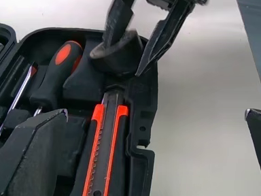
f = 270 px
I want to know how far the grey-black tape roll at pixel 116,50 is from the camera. 9.5 inches.
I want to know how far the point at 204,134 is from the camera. 9.0 inches.
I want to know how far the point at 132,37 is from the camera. 9.6 inches.
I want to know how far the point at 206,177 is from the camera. 7.9 inches.
